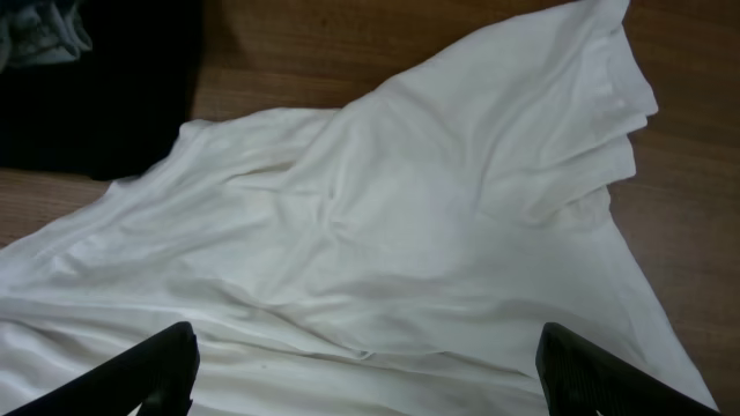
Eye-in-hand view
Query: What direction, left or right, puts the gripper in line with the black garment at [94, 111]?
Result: Left.
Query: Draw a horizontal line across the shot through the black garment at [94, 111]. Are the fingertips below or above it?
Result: Below.
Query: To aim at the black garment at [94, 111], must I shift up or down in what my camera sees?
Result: Up.
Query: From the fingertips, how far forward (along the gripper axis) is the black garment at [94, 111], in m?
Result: Around 0.132 m.
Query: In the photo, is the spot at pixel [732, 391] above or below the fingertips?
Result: Below.
